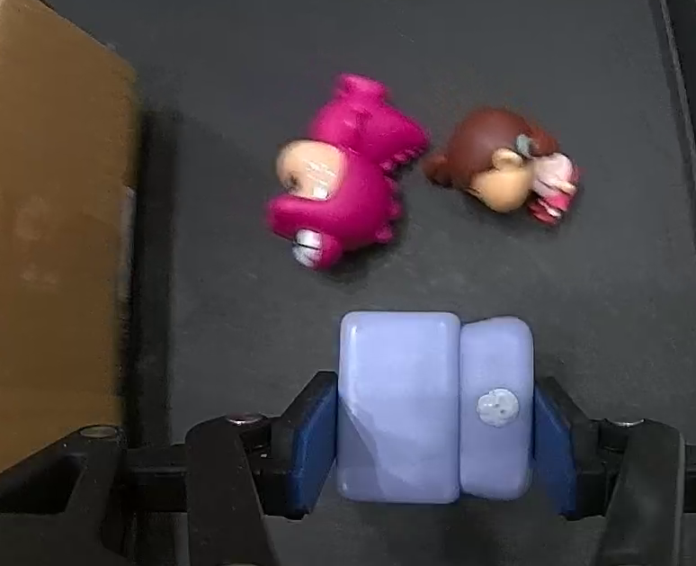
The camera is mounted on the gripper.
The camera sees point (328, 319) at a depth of 24.1 centimeters.
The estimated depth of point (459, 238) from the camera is 23.4 centimeters.
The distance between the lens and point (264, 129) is 26.0 centimeters.
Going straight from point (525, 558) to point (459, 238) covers 11.5 centimeters.
